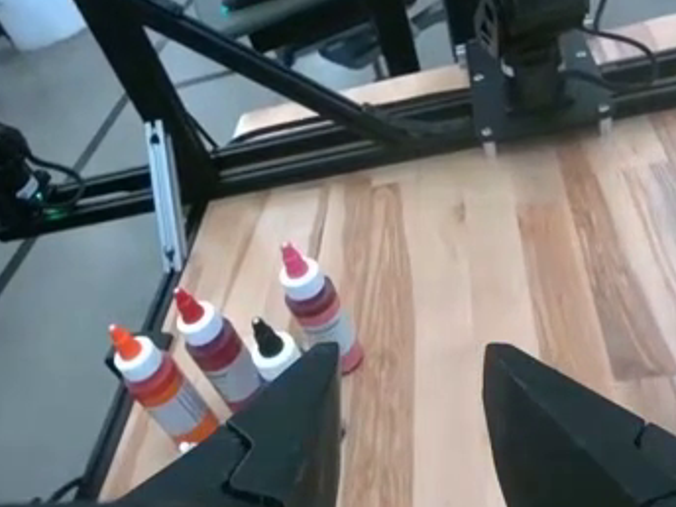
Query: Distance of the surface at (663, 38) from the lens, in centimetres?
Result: About 66.7 centimetres
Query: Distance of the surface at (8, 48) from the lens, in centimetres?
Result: About 459.4 centimetres
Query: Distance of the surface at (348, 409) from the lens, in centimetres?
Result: About 45.0 centimetres
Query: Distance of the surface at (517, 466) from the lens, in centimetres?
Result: About 8.9 centimetres
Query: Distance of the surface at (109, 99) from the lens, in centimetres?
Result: About 336.8 centimetres
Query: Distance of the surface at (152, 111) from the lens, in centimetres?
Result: About 63.4 centimetres
